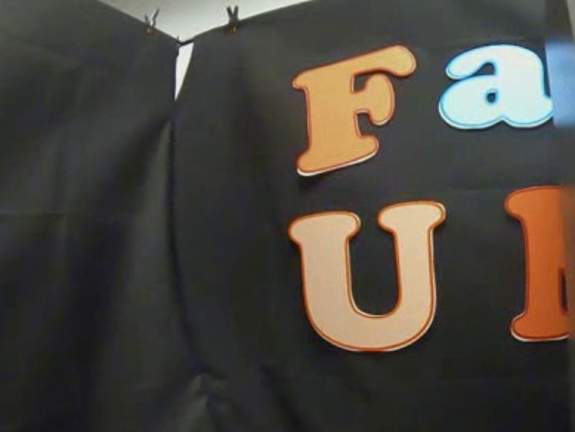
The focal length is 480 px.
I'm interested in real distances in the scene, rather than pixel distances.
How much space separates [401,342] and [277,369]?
295 mm

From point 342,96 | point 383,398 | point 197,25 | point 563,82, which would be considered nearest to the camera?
point 563,82

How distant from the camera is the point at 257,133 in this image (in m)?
1.107

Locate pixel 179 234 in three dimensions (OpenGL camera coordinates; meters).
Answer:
(-0.247, -0.035, -1.054)

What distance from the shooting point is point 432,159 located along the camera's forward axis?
35.26 inches

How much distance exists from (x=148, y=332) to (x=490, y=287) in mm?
687

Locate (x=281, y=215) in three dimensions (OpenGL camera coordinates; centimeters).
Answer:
(-1.3, 0.2, -102.5)

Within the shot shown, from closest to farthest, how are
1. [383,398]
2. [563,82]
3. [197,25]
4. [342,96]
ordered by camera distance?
[563,82] → [383,398] → [342,96] → [197,25]

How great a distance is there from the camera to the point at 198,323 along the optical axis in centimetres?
98.9

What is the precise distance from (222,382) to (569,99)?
883 mm

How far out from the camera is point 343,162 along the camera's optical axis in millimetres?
984

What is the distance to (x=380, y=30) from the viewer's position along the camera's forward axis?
3.442 feet

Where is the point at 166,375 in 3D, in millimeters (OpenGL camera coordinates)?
(-272, -339, -907)

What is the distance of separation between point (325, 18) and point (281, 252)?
67.8 cm

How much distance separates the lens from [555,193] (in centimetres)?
74.0

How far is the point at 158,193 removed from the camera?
1065mm

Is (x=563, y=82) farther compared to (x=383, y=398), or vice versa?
(x=383, y=398)

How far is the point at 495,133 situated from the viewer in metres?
0.846

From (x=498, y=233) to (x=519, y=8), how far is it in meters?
0.628

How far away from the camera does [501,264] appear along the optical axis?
77.2 cm

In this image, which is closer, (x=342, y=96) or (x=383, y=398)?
(x=383, y=398)

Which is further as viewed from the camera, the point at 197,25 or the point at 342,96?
the point at 197,25

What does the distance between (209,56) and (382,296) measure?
88.3 centimetres
